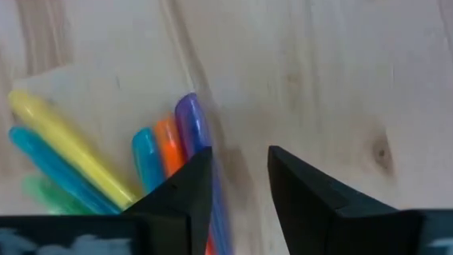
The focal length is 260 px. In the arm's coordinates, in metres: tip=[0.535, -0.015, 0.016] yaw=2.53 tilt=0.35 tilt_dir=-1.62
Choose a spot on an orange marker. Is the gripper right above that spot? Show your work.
Orange marker: pixel (166, 129)
Where the gripper would land: (249, 152)
Error right in the picture ≈ -0.038 m
Error up in the picture ≈ 0.011 m
Picture right, in the arm's axes = (cos(yaw), sin(yaw)) = (cos(2.53), sin(2.53)) = (-0.819, 0.574)
Picture up, in the arm's axes = (-sin(yaw), cos(yaw)) = (-0.574, -0.819)
Move = error right × picture right + error up × picture up = -0.038 × (-0.819, 0.574) + 0.011 × (-0.574, -0.819) = (0.025, -0.031) m
Goal = tip + move = (0.535, -0.015) + (0.025, -0.031) = (0.560, -0.046) m
Distance to move = √(0.025² + (-0.031)²) = 0.040 m
Lined up (within 0.02 m)? 0.040 ≥ 0.02, so no
